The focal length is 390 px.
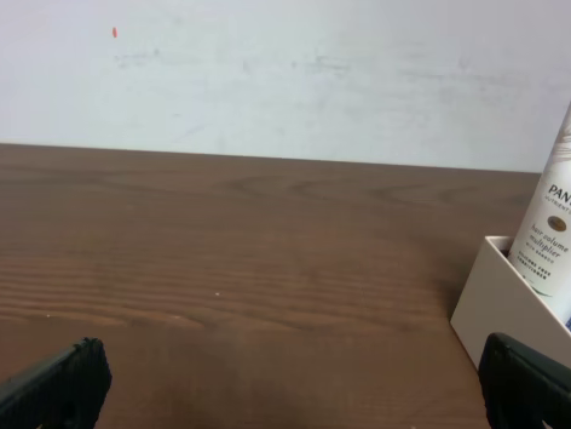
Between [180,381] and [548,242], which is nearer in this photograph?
[548,242]

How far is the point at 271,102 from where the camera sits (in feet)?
1.89

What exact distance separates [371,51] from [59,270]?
1.534 feet

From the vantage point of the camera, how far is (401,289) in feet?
1.24

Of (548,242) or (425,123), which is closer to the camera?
(548,242)

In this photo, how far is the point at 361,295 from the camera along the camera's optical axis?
366 millimetres

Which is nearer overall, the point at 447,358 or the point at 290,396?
the point at 290,396

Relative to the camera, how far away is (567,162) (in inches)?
9.42

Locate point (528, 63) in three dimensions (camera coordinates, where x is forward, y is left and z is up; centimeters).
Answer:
(55.6, -34.5, 21.4)

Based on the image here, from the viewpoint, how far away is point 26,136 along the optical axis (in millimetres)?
596

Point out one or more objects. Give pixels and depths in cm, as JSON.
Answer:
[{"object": "pale wall", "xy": [257, 70], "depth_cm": 55.3}, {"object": "container wall", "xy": [500, 299], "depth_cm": 27.4}]

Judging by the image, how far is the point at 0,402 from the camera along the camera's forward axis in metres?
0.06

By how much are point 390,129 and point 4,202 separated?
0.52 meters

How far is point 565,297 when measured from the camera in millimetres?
252

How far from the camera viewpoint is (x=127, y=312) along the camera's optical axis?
325mm

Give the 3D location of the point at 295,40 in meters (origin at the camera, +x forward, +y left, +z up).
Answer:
(0.534, -0.014, 0.236)

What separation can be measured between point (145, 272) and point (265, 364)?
15.2 centimetres

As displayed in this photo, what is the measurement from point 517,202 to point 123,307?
1.700 feet
